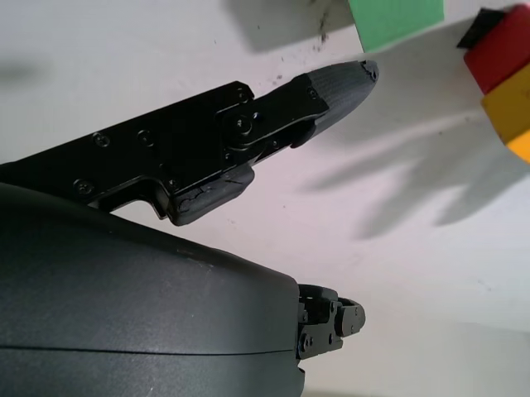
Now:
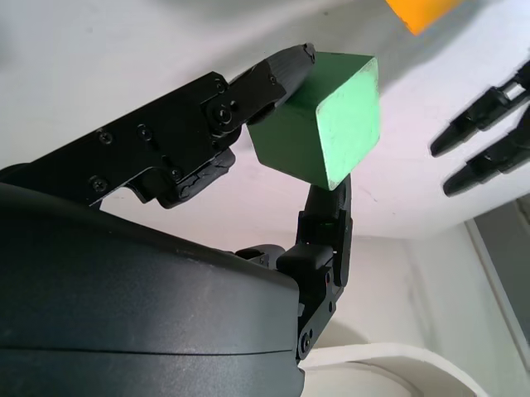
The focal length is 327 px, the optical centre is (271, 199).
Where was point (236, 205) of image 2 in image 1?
[337, 286]
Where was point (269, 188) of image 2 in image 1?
[372, 273]
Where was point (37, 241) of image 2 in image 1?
on the gripper
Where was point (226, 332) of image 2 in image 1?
moved
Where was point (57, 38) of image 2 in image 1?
hidden
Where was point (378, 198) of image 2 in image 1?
[492, 288]
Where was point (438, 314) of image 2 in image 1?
out of view
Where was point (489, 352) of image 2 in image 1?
out of view
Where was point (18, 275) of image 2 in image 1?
on the gripper
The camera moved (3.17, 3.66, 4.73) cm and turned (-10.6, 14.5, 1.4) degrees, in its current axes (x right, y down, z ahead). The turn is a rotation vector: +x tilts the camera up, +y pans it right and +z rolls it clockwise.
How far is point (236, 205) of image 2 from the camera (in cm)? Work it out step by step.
Same point in image 1: (337, 286)
Lens distortion: small
Corrected for the turn = (337, 286) rotated by (10.6, -14.5, -1.4) degrees = (254, 222)
Shift in x = 254 − 236 = 18 px
Pixels from centre = 254 − 271 = -17 px
Depth = (focal length × move right − pixels from centre × move ahead) / shift = (327 × 3.17 − (-17) × 4.73) / 18 = (1036.59 − (-80.41)) / 18 = 1117 / 18 = 62.1 cm
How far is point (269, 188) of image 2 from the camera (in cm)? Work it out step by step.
Same point in image 1: (372, 273)
Lens distortion: small
Corrected for the turn = (372, 273) rotated by (10.6, -14.5, -1.4) degrees = (286, 208)
Shift in y = 208 − 188 = 20 px
Pixels from centre = 208 − 199 = 9 px
Depth = (focal length × move down − pixels from centre × move ahead) / shift = (327 × 3.66 − 9 × 4.73) / 20 = (1196.82 − 42.57) / 20 = 1154.25 / 20 = 57.7 cm
